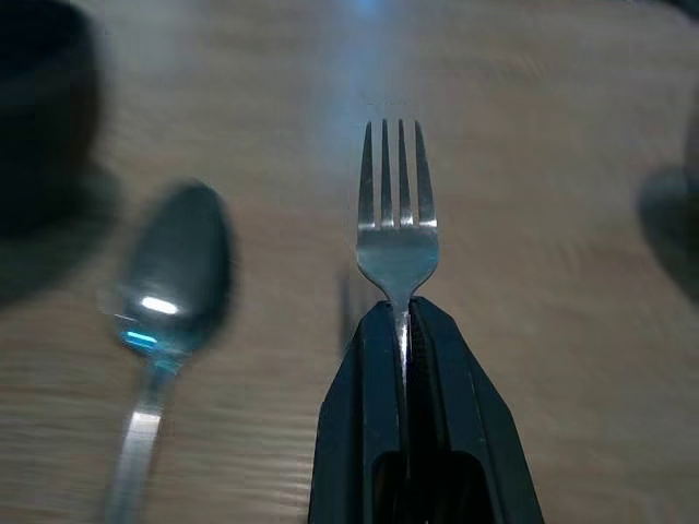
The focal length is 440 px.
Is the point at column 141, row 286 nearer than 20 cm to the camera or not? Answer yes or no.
Yes.
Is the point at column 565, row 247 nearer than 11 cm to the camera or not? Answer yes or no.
No.
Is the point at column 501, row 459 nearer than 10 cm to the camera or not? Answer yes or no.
Yes.
